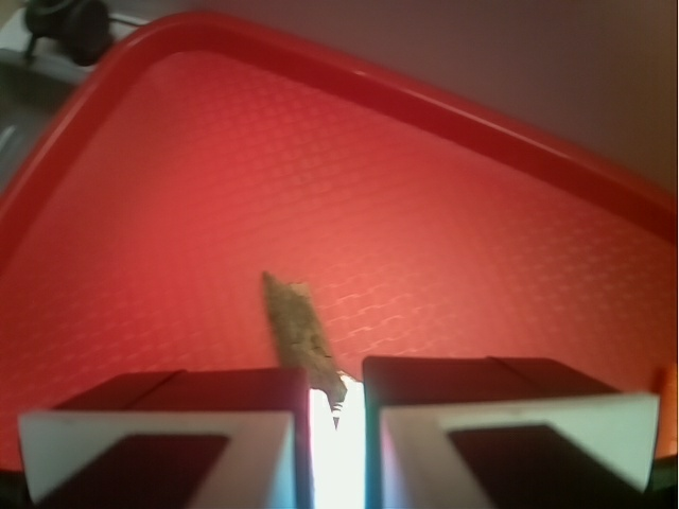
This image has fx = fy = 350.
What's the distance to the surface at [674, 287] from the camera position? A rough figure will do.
around 7 inches
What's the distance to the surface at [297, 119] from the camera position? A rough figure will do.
around 8 inches
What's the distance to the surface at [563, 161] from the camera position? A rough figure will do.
around 7 inches
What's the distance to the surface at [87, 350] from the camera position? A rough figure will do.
around 7 inches
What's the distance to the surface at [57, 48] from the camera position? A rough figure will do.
around 10 inches
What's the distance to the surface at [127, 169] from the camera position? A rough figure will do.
around 8 inches
